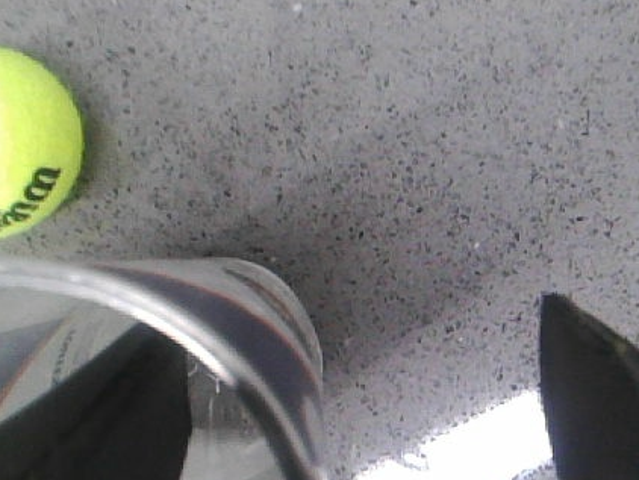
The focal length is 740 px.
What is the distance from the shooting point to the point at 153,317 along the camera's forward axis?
12.3cm

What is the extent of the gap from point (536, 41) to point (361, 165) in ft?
0.301

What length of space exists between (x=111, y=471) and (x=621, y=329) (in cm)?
24.5

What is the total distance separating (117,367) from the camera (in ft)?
0.323

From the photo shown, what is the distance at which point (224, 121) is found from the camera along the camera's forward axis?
0.987 ft

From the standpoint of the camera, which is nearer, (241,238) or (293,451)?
(293,451)

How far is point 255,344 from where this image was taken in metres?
0.148

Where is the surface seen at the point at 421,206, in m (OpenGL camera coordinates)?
(0.041, 0.013, -0.296)

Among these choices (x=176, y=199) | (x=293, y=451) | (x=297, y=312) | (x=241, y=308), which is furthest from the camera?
(x=176, y=199)

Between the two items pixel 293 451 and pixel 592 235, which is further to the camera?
pixel 592 235

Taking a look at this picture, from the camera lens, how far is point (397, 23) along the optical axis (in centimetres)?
30.6

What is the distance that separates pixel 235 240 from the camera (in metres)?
0.295

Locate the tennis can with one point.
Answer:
(264, 326)

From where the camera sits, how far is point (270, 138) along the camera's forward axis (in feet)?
0.985

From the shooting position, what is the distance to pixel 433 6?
30.6cm

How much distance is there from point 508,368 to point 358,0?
6.38 inches

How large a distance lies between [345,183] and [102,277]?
17.2 centimetres

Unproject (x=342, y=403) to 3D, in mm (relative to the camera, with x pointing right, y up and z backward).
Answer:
(9, -62, -287)
